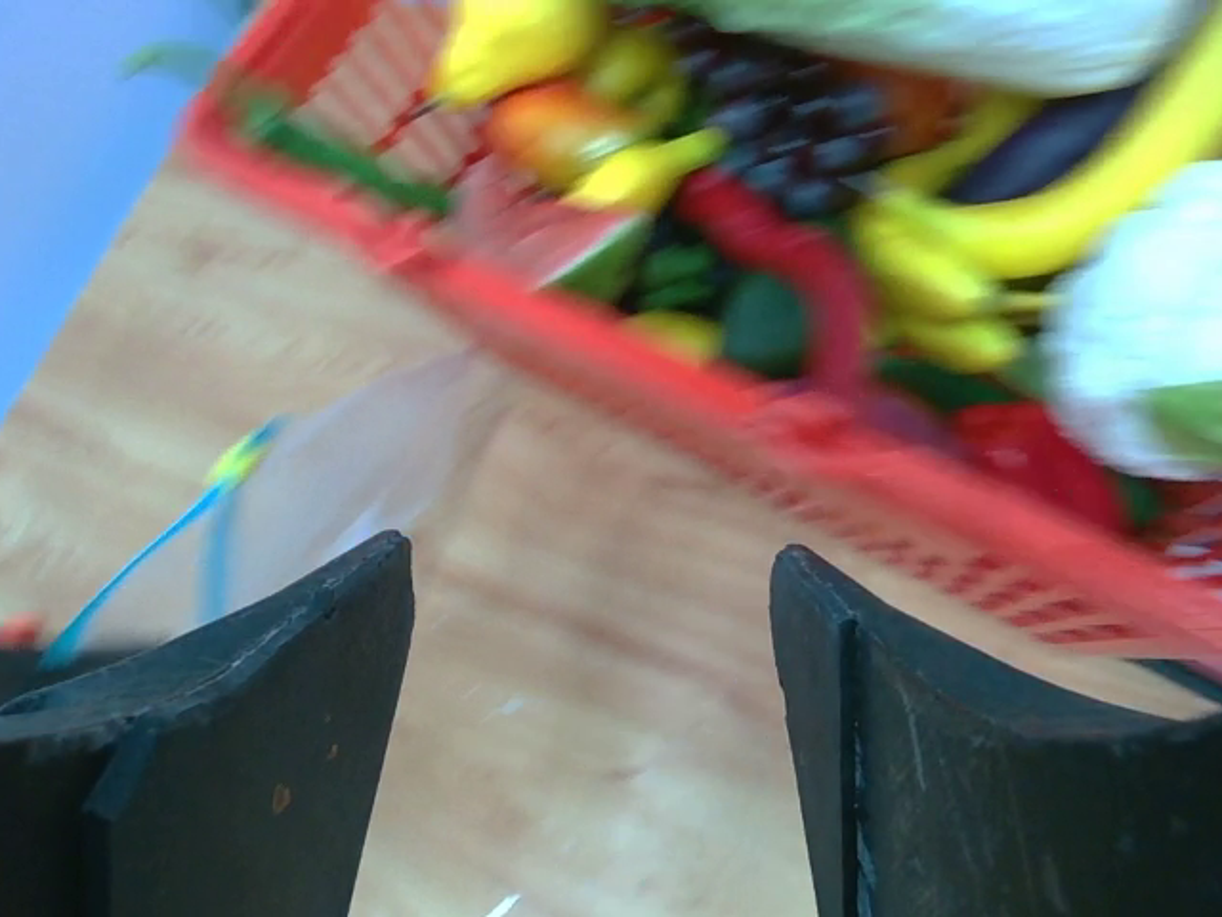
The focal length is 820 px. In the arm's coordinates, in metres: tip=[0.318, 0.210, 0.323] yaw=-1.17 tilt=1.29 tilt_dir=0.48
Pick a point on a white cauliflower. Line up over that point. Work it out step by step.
White cauliflower: pixel (1215, 289)
Spot straight below the gripper: (775, 711)
Error right in the picture ≈ 0.171 m
Error up in the picture ≈ 0.111 m
Picture right, in the arm's axes = (cos(yaw), sin(yaw)) = (cos(-1.17), sin(-1.17)) = (0.390, -0.921)
Picture up, in the arm's axes = (-sin(yaw), cos(yaw)) = (0.921, 0.390)
Move = error right · picture right + error up · picture up = 0.171 · (0.390, -0.921) + 0.111 · (0.921, 0.390) = (0.169, -0.114) m
New position = tip + move = (0.318, 0.210) + (0.169, -0.114) = (0.487, 0.096) m
Length of the move = √(0.169² + (-0.114)²) = 0.204 m
Lined up already (within 0.02 m)? 0.204 ≥ 0.02, so no
